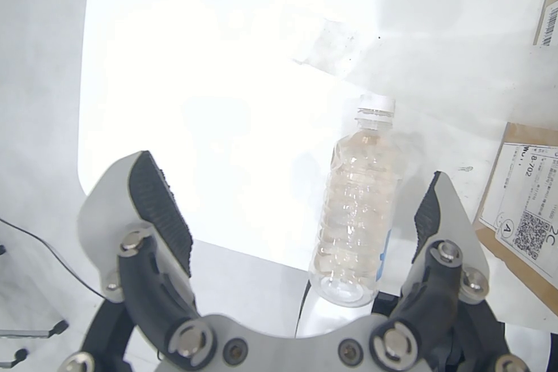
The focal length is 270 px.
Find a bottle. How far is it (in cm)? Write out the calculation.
Pixel: (360, 210)
Edge pixels: (337, 304), (383, 96)
Size in pixels = √((383 − 337)² + (304 − 96)²) = 213 px
Physical size ≈ 17.9 cm
Distance = focal length × physical size ÷ size in pixels = 270 × 17.9 ÷ 213 = 22.7 cm
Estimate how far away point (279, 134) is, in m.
0.278
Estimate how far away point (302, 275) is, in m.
0.971
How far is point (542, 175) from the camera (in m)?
0.182
